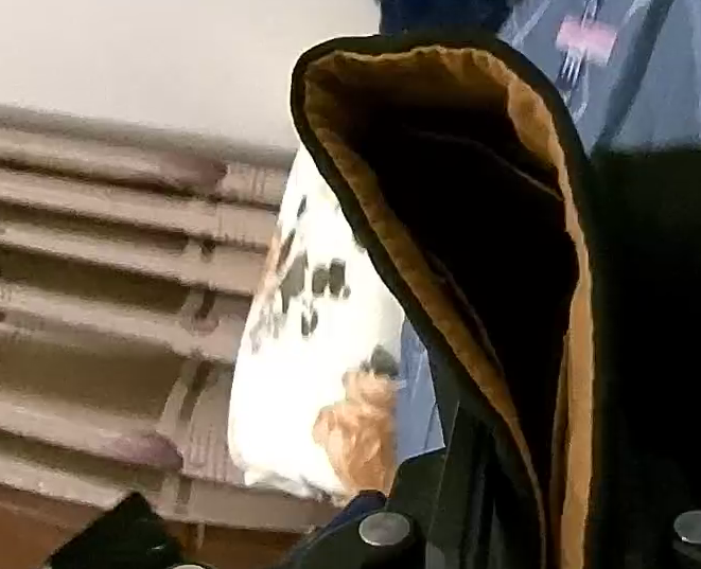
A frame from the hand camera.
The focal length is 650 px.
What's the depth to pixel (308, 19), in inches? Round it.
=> From the viewpoint of this photo, pixel (308, 19) is 35 inches away.
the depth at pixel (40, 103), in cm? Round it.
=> In this image, the depth of pixel (40, 103) is roughly 125 centimetres.
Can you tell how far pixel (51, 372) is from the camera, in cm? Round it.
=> In camera coordinates, pixel (51, 372) has a depth of 121 centimetres.
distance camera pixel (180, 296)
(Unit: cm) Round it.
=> In this image, the depth of pixel (180, 296) is roughly 124 centimetres.
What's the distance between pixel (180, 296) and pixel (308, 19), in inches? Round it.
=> Pixel (180, 296) and pixel (308, 19) are 23 inches apart.
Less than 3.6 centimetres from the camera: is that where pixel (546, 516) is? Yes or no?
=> no
